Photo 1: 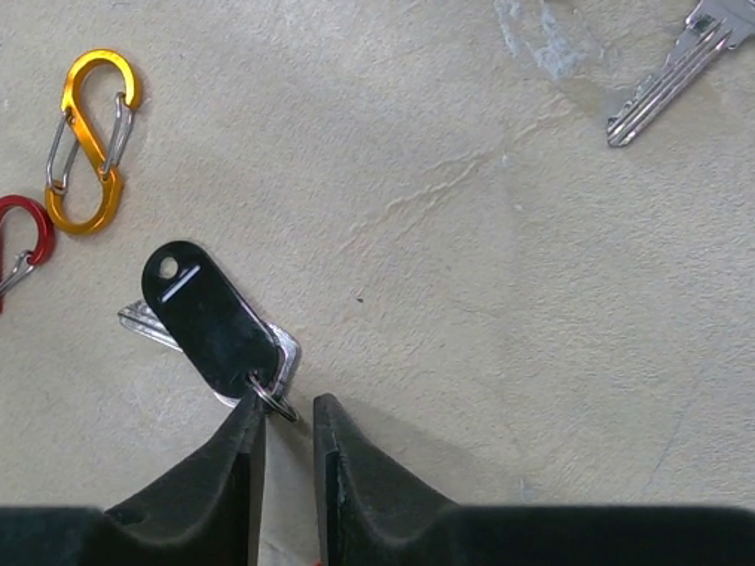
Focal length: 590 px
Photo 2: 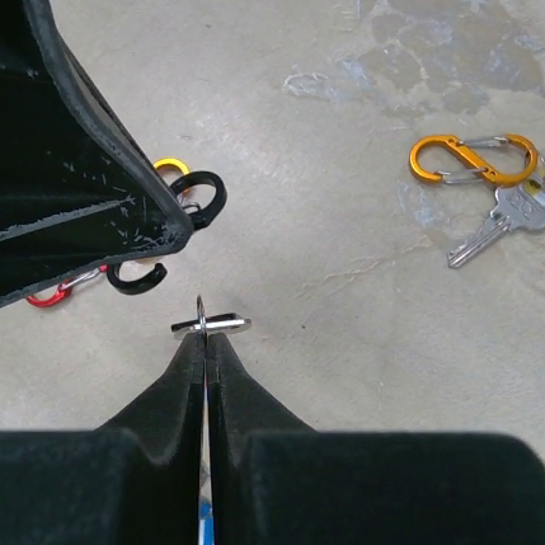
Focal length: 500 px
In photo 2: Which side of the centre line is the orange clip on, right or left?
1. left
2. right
2
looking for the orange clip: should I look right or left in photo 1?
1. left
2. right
1
